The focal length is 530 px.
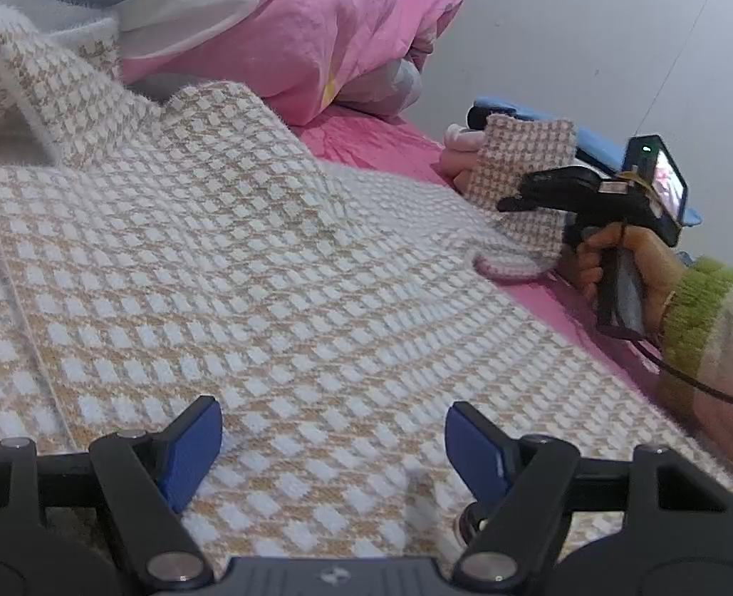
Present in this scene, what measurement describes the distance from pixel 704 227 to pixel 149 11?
1.453m

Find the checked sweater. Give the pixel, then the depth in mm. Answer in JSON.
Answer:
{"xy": [201, 257], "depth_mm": 218}

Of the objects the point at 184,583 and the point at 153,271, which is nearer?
the point at 184,583

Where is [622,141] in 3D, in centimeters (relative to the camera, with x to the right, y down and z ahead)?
(75.3, -44.9, 138.3)

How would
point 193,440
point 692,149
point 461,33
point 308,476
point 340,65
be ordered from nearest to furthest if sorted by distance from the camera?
1. point 193,440
2. point 308,476
3. point 340,65
4. point 692,149
5. point 461,33

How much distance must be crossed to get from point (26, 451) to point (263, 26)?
1.221ft

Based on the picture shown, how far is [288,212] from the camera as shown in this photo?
0.267 meters

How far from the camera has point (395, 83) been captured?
75.5cm

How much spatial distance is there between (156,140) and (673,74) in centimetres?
151.3

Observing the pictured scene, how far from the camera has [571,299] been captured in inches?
19.04

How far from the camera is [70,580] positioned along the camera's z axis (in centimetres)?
5.2

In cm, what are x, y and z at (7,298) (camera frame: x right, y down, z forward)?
(-11.8, 0.1, 14.7)

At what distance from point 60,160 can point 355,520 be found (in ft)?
0.689

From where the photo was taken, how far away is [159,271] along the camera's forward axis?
7.53 inches

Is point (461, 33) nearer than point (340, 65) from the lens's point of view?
No

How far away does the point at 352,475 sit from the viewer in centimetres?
15.5

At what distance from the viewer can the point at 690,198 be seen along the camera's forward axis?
50.23 inches

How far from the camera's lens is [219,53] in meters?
0.357
